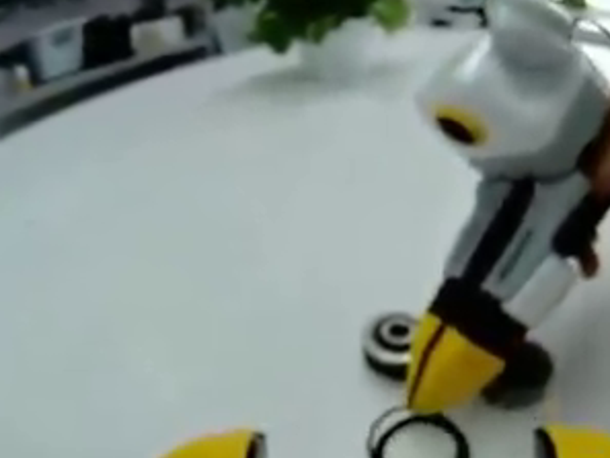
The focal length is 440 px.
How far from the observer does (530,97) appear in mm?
150

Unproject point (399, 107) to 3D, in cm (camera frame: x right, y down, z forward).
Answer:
(14.4, -19.1, 65.5)

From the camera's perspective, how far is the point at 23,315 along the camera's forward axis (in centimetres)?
32.0

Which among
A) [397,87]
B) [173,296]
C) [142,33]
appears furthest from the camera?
[142,33]

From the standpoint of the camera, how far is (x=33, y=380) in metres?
0.26

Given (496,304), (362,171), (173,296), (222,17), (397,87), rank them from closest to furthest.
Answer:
(496,304)
(173,296)
(362,171)
(397,87)
(222,17)

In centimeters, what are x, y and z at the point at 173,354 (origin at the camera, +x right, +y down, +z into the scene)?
(-8.8, 8.0, 27.0)

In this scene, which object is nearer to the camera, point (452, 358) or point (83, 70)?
point (452, 358)

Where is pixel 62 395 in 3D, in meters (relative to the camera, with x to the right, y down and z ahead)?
(-0.167, 0.107, 0.245)

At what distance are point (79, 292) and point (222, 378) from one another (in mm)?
176

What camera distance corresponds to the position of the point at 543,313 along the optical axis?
161 mm

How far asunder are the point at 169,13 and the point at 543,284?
2.88 metres

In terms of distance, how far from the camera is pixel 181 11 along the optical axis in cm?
250.2

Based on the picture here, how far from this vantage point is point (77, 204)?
490mm

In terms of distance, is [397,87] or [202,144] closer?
[202,144]

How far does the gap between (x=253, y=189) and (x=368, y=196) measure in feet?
0.40

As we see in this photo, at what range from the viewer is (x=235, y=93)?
84.4 centimetres

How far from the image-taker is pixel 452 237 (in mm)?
340

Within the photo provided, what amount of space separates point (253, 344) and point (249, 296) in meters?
0.05

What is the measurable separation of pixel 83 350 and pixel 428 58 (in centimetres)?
100.4

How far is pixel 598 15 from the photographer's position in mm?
3584

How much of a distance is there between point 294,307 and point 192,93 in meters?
0.74
